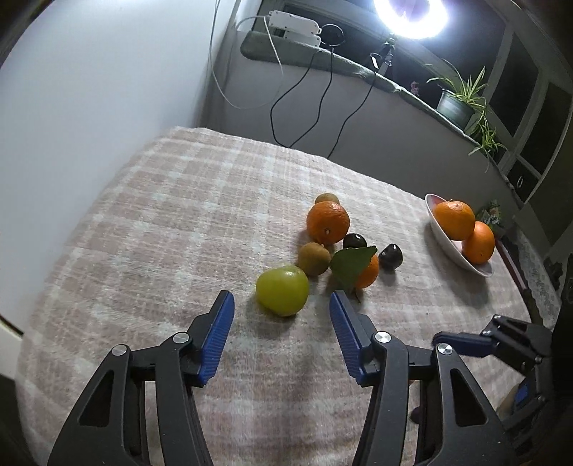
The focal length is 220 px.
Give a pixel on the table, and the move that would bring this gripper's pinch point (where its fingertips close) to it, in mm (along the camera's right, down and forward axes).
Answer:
(172, 222), offset (-90, -47, 34)

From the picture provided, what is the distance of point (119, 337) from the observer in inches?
3.71

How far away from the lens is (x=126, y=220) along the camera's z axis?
15.0 centimetres

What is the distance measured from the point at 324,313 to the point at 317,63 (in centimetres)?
54.8

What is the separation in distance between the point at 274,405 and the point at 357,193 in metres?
0.27

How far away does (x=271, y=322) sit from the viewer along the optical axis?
13.5 centimetres

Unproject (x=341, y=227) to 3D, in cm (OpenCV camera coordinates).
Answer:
(5.2, -1.0, 18.9)

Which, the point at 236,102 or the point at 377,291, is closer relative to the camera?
the point at 377,291

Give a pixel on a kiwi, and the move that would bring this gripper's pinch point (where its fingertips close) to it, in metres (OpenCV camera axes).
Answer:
(314, 258), offset (0.025, -0.019, 0.034)

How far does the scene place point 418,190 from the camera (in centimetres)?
68.0

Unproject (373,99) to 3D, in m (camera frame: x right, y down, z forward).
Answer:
(0.247, -0.374, 0.471)

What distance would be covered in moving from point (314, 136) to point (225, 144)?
0.36 m

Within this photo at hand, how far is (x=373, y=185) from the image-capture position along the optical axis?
0.33 m

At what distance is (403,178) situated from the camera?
25.61 inches

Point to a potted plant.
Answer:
(460,100)

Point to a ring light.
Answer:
[411,14]

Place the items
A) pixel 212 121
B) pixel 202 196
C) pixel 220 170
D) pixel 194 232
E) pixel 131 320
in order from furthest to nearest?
pixel 212 121, pixel 220 170, pixel 202 196, pixel 194 232, pixel 131 320

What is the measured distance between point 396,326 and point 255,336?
118 mm

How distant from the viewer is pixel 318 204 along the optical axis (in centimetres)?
19.4

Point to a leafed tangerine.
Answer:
(365,271)

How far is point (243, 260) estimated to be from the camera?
0.16 metres

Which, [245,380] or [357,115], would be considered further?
[357,115]

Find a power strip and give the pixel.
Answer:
[294, 26]
